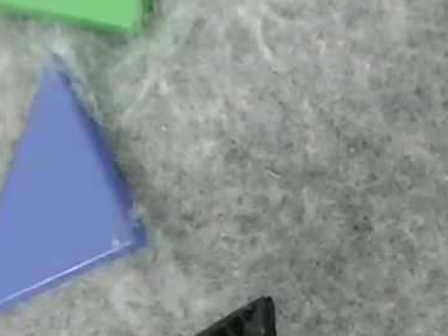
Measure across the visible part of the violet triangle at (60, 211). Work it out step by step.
Actual size ~ 3.6 cm
Opposite edges: (1, 190), (142, 241)
Size in pixels = sqrt((142 - 1)**2 + (241 - 190)**2) = 150 px
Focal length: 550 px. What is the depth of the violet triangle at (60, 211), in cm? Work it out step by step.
Depth = focal length * actual size / size in pixels = 550 * 3.6 / 150 = 13.2 cm
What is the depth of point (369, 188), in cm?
14.6
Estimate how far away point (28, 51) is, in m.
0.139
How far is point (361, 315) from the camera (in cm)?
14.8
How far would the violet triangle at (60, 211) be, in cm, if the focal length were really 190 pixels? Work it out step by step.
Depth = focal length * actual size / size in pixels = 190 * 3.6 / 150 = 4.6 cm
